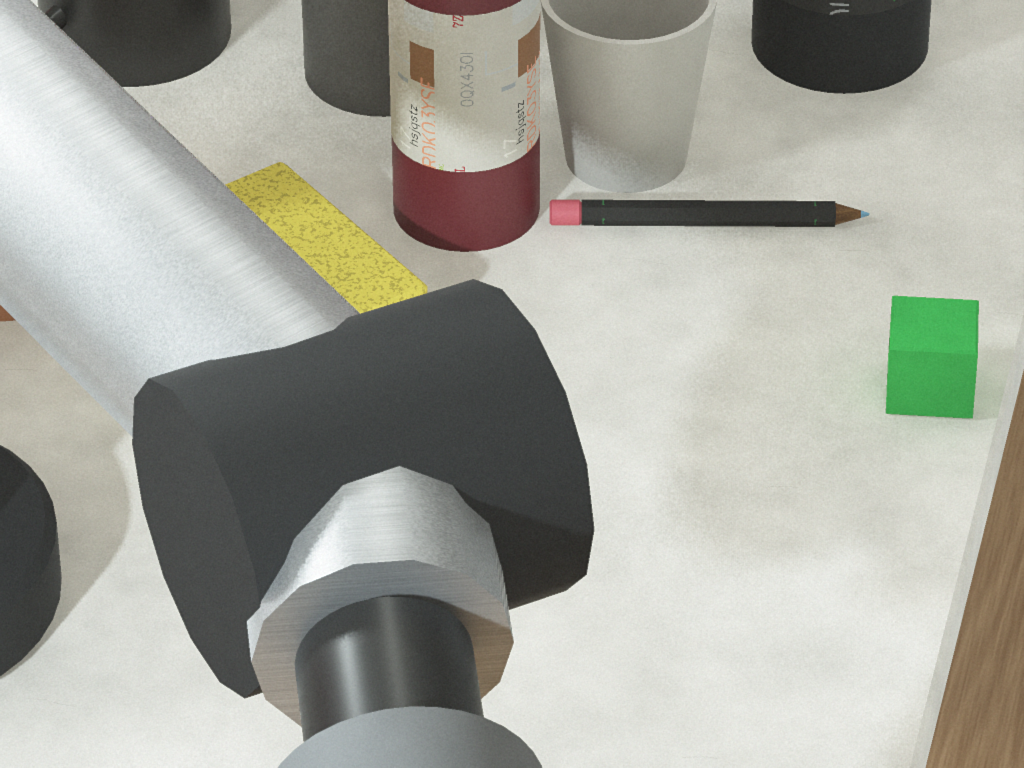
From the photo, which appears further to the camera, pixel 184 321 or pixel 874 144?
pixel 874 144

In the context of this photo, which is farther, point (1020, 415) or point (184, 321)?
point (1020, 415)

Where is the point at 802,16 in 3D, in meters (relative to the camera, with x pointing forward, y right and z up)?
(1.863, 0.122, 0.154)

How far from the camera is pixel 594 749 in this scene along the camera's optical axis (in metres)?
1.573

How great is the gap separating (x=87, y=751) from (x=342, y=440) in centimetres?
29.6

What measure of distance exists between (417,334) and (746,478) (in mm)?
364

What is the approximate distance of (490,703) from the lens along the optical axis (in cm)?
159.1

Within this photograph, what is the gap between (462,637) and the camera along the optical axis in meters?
1.303

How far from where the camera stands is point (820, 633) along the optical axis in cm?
162.0

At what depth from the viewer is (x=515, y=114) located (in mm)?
1764

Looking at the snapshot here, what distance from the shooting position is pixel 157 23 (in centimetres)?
187.0

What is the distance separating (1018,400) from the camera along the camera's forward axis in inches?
116.24

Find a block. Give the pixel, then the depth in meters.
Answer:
(932, 357), 1.696 meters

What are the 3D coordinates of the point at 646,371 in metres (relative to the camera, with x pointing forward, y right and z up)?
(1.738, 0.052, 0.005)

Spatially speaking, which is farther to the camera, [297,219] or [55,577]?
[297,219]

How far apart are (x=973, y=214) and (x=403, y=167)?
0.234 meters

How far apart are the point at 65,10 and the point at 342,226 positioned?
18.8 cm

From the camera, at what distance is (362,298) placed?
5.672 feet
